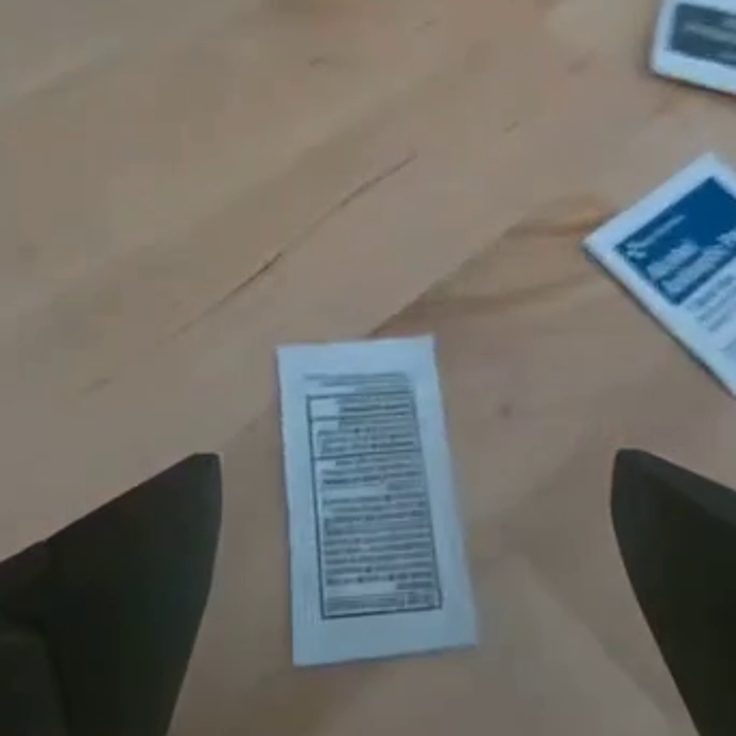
<question>Tell me the sideways distance I'd have to cover to line up with the lone white packet.</question>
<answer>left by 0.8 centimetres</answer>
<question>Along the gripper's pointing direction, would the lone white packet lie beyond a 0.8 centimetres advance? Reply YES or NO.</question>
<answer>YES</answer>
